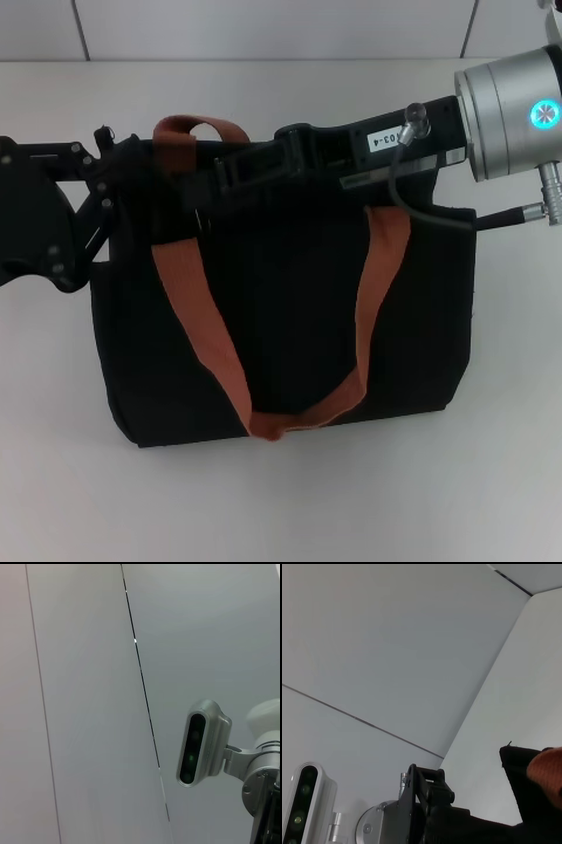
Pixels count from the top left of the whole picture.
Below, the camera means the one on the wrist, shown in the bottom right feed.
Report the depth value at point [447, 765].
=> 749 millimeters.
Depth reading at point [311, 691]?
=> It's 677 millimeters away.
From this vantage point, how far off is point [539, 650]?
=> 627 millimeters, roughly.
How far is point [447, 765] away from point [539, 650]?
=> The distance is about 298 millimeters.
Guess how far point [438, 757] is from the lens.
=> Roughly 777 millimeters.
